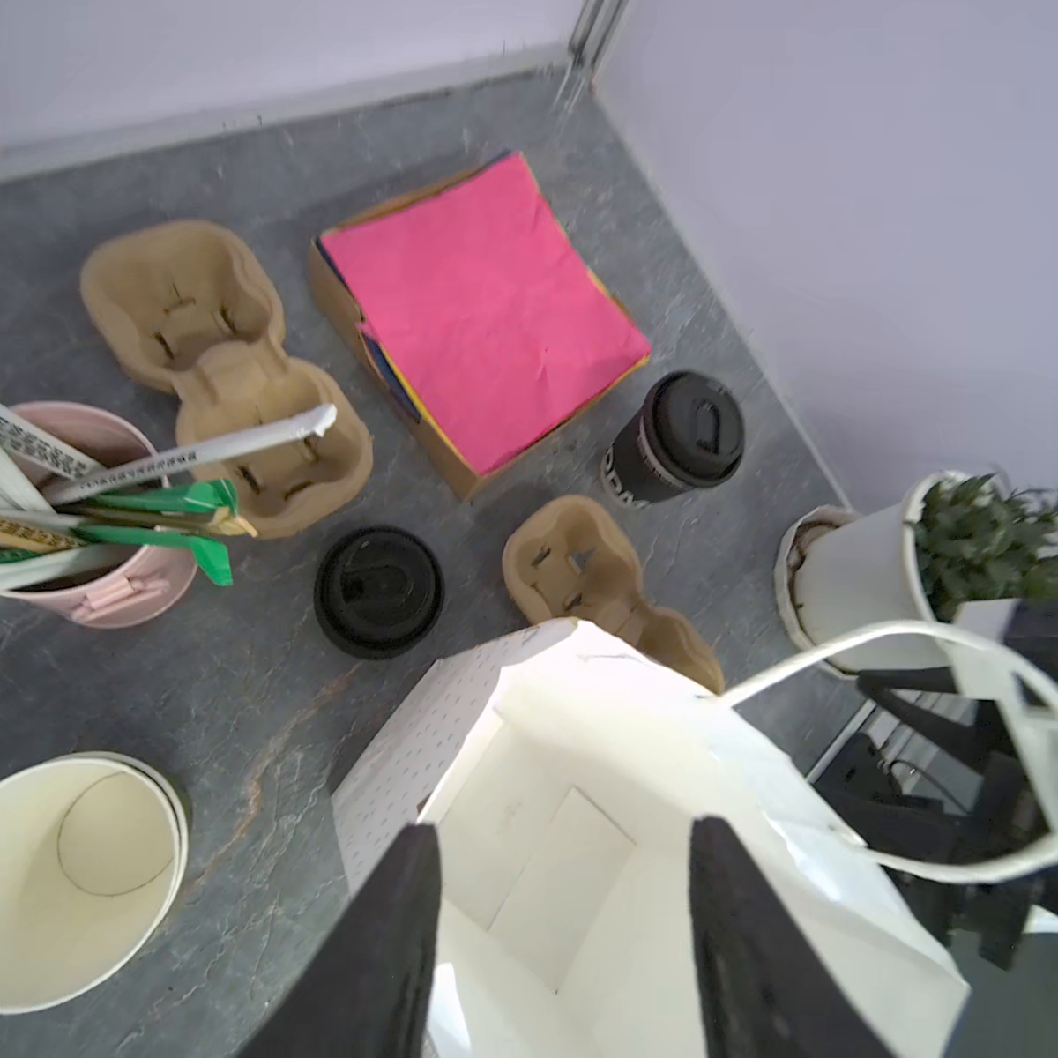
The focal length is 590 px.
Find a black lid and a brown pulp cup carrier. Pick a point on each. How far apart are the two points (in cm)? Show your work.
Black lid: at (382, 578), depth ≈ 41.7 cm
Brown pulp cup carrier: at (176, 288), depth ≈ 42.1 cm
Difference in the image plane ≈ 24.2 cm
Depth difference = 42.1 - 41.7 = 0.4 cm
Straight-line distance = sqrt(difference in the image plane^2 + depth difference^2) = sqrt(24.2^2 + 0.4^2) = 24.2 cm
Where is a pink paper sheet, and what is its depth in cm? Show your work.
Position in the image: (500, 328)
Edge pixels: (418, 203), (564, 418)
Span in pixels = sqrt((564 - 418)^2 + (418 - 203)^2) = 260 px
Physical span ≈ 20.0 cm
Depth = focal length * physical span / span in pixels = 590 * 20.0 / 260 = 45.4 cm
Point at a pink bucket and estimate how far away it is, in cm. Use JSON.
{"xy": [123, 585], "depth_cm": 29.9}
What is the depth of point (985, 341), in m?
0.517
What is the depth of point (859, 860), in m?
0.237
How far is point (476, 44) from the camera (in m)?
0.621
